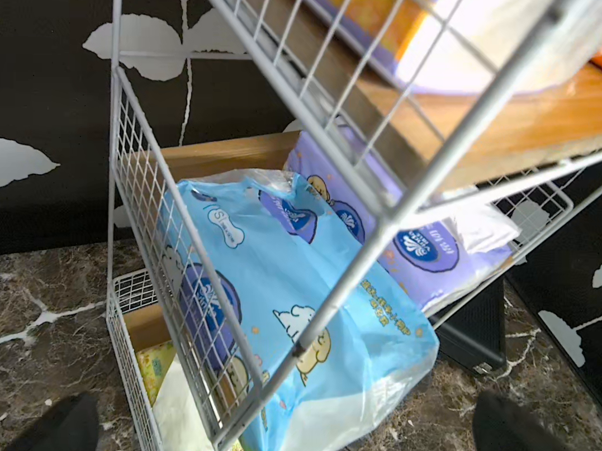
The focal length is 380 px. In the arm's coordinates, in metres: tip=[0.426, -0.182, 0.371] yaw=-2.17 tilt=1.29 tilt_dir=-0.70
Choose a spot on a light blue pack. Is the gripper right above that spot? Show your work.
Light blue pack: pixel (281, 246)
Where the gripper would land: below the image
Gap right in the image ≈ 0.010 m
Gap up in the image ≈ 0.092 m
Image right, in the arm's axes = (cos(yaw), sin(yaw)) = (cos(-2.17), sin(-2.17)) = (-0.564, -0.826)
Image up, in the arm's axes = (-sin(yaw), cos(yaw)) = (0.826, -0.564)
Move = gap right * image right + gap up * image up = 0.010 * (-0.564, -0.826) + 0.092 * (0.826, -0.564) = (0.070, -0.060) m
Target = tip + move = (0.426, -0.182) + (0.070, -0.060) = (0.496, -0.242) m
Length of the move = sqrt(0.070^2 + (-0.060)^2) = 0.092 m
Lined up (within 0.02 m)? 0.092 >= 0.02, so no
